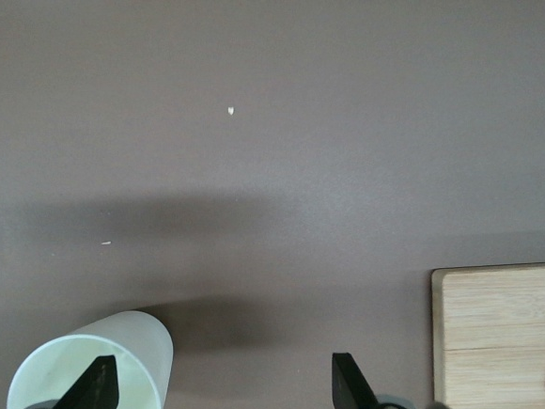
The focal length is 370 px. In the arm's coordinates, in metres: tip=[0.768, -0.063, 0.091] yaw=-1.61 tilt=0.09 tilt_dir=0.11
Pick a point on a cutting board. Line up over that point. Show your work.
Cutting board: pixel (489, 309)
Spot straight below the gripper: (233, 308)
Error right in the image ≈ 0.172 m
Error up in the image ≈ 0.001 m
Image right, in the arm's axes = (cos(yaw), sin(yaw)) = (cos(-1.61), sin(-1.61)) = (-0.039, -0.999)
Image up, in the arm's axes = (-sin(yaw), cos(yaw)) = (0.999, -0.039)
Move = error right · image right + error up · image up = 0.172 · (-0.039, -0.999) + 0.001 · (0.999, -0.039) = (-0.006, -0.172) m
New position = tip + move = (0.768, -0.063) + (-0.006, -0.172) = (0.762, -0.235) m
Distance to move = √((-0.006)² + (-0.172)²) = 0.172 m
Lined up before moving (within 0.02 m)? 0.172 ≥ 0.02, so no
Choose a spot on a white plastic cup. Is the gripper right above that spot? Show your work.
White plastic cup: pixel (132, 336)
Spot straight below the gripper: (233, 308)
Error right in the image ≈ -0.052 m
Error up in the image ≈ 0.001 m
Image right, in the arm's axes = (cos(yaw), sin(yaw)) = (cos(-1.61), sin(-1.61)) = (-0.039, -0.999)
Image up, in the arm's axes = (-sin(yaw), cos(yaw)) = (0.999, -0.039)
Move = error right · image right + error up · image up = -0.052 · (-0.039, -0.999) + 0.001 · (0.999, -0.039) = (0.003, 0.052) m
New position = tip + move = (0.768, -0.063) + (0.003, 0.052) = (0.771, -0.011) m
Distance to move = √(0.003² + 0.052²) = 0.052 m
Lined up (within 0.02 m)? 0.052 ≥ 0.02, so no
